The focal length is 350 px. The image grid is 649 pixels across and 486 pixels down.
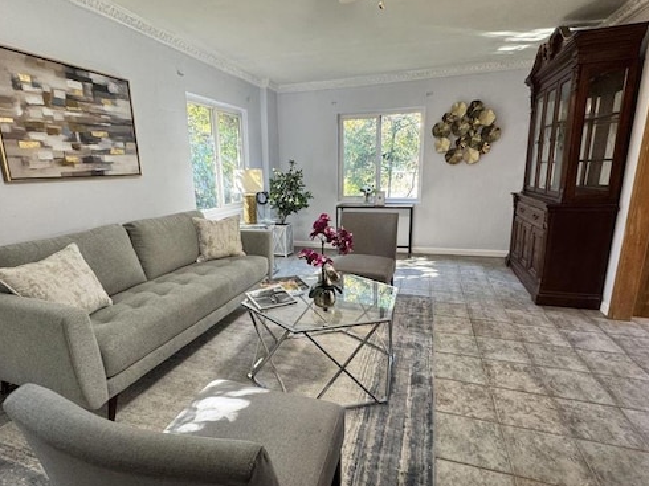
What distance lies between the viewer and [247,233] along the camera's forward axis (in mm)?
3374

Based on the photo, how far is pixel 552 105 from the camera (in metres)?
3.45

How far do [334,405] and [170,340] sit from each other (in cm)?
123

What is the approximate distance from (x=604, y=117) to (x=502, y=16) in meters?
1.17

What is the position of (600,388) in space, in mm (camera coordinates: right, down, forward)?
(1565, 832, 2036)

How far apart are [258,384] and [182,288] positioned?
0.85 m

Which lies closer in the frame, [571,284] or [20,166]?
[20,166]

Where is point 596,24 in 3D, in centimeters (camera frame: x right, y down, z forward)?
(242, -194, 327)

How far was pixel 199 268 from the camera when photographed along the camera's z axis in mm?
2836

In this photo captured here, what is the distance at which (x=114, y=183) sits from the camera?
276cm

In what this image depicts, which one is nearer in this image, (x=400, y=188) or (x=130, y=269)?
(x=130, y=269)

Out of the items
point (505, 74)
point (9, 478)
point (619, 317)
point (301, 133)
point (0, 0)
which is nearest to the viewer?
point (9, 478)

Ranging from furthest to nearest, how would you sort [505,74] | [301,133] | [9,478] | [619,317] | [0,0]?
[301,133] → [505,74] → [619,317] → [0,0] → [9,478]

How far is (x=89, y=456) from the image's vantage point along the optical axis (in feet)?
1.84

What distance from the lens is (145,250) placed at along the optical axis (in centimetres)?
264

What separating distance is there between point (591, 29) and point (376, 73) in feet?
8.17

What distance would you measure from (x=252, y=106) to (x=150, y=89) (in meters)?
1.88

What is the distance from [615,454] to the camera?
5.17ft

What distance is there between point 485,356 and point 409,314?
759 mm

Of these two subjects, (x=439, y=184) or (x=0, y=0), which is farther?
(x=439, y=184)

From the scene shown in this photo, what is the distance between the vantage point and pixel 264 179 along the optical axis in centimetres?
515

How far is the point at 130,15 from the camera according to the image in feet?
9.07

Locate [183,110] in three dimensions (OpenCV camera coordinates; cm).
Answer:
(-142, -132, 349)
